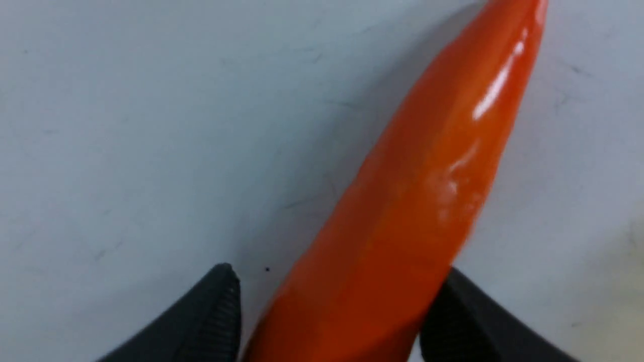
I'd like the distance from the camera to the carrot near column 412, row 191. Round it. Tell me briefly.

Somewhere near 3 in.

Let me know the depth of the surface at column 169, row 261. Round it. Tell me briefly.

5 in from the camera.

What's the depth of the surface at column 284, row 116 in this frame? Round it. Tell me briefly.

The depth is 4 in.

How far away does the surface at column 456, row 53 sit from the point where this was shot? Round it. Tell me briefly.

Roughly 4 in from the viewpoint.

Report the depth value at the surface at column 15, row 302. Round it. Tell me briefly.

About 5 in from the camera.

